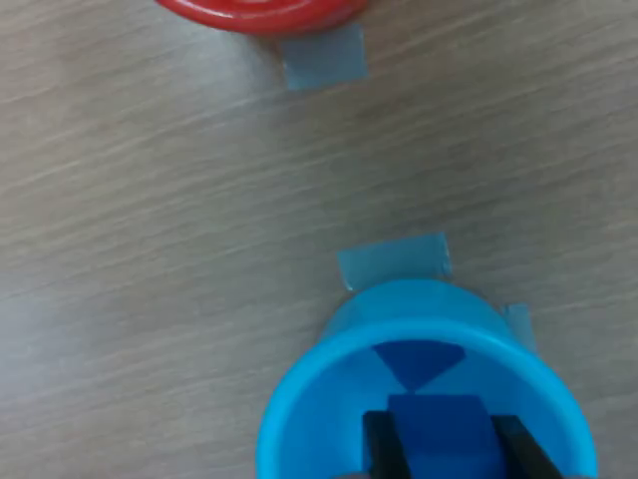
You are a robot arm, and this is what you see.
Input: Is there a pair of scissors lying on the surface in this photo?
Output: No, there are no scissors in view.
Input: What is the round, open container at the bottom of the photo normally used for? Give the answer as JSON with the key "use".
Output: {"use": "holding things"}
Input: the depth at the blue bin at <298, 409>? (Unit: millimetres)
Output: 197
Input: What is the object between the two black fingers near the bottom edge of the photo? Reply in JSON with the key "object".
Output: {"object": "blue block"}
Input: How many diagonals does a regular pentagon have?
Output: A regular pentagon has five diagonals.
